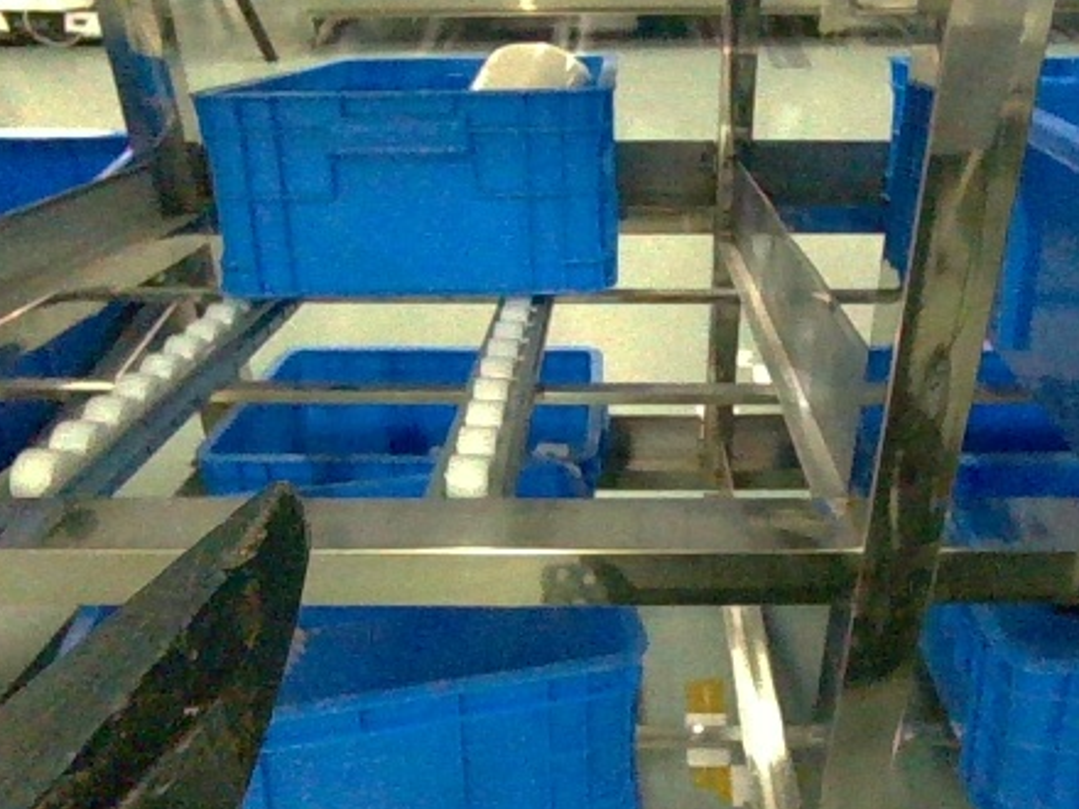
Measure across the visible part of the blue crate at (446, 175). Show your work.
Actual span ≈ 30.5 cm
Edge pixels: (213, 180), (613, 172)
Apparent span = sqrt((613 - 213)^2 + (180 - 172)^2) = 400 px
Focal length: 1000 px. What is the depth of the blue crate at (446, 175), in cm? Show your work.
Distance from the camera = focal length * actual span / apparent span = 1000 * 30.5 / 400 = 76.2 cm
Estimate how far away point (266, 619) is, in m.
0.09
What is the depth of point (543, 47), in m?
1.03
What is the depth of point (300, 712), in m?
0.67
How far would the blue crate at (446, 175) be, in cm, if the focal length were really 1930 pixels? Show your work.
Distance from the camera = focal length * actual span / apparent span = 1930 * 30.5 / 400 = 147.2 cm
